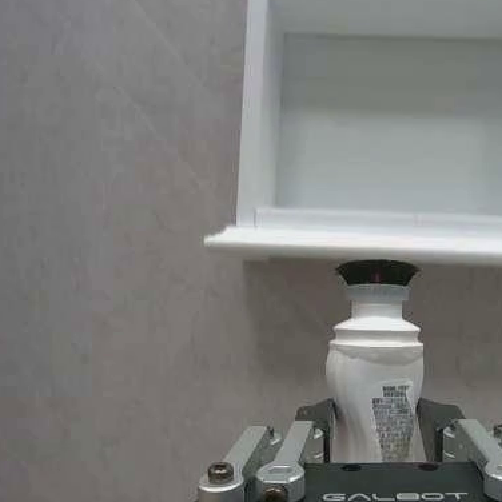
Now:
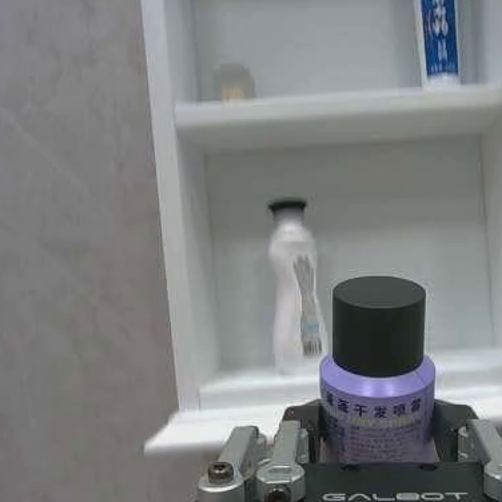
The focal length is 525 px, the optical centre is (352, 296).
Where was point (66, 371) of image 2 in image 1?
[138, 212]
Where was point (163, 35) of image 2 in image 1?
out of view
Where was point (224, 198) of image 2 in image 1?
[297, 76]
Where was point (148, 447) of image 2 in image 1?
[208, 242]
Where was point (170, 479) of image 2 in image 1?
[214, 320]
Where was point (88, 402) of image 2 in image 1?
[153, 241]
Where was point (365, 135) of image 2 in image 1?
[428, 26]
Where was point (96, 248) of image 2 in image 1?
[181, 108]
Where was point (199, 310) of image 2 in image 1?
[265, 149]
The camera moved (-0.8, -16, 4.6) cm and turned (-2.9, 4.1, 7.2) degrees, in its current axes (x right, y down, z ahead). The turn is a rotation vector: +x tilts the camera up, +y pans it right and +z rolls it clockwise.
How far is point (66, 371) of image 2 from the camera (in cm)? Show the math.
In image 1: (138, 212)
Lens distortion: small
Corrected for the turn = (138, 212) rotated by (2.9, -4.1, -7.2) degrees = (80, 212)
Parallax in y = 212 − 371 = -159 px
Pixels from centre = 212 − 296 = -84 px
Depth = (focal length × move down − pixels from centre × move ahead) / parallax = (525 × (-16) − (-84) × 4.6) / (-159) = (-8400 − (-386.4)) / (-159) = -8013.6 / (-159) = 50.4 cm
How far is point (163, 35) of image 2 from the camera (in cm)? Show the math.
In image 1: out of view, so can't triangulate
Estimated depth ≈ 39.3 cm
